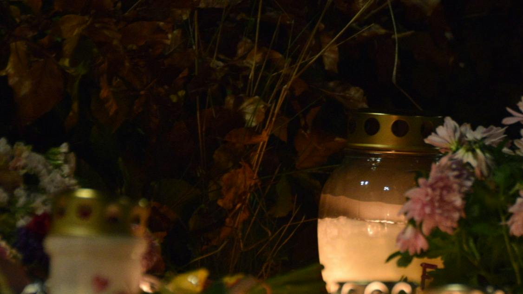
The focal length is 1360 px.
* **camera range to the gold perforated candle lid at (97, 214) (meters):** 0.9
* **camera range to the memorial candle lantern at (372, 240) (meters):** 1.3
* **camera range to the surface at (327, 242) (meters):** 1.4
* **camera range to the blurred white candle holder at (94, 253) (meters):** 0.9
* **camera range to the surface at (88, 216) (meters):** 0.9
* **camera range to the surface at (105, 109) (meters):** 1.5
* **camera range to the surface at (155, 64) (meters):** 1.5
